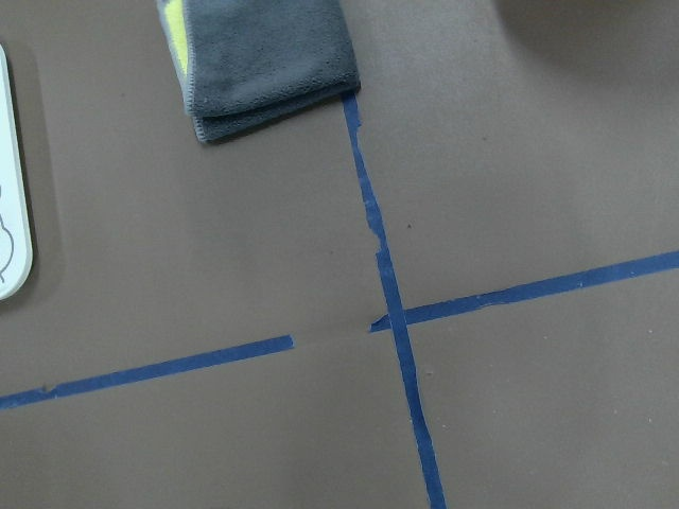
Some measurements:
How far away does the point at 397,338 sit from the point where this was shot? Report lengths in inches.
~12.5in.
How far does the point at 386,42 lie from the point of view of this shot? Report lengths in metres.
~0.337m.
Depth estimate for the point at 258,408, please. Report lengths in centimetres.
~33.2cm.
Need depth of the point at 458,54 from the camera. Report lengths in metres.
~0.327m.
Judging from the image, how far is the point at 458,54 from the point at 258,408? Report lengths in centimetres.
~27.3cm.
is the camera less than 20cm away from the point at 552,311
No.
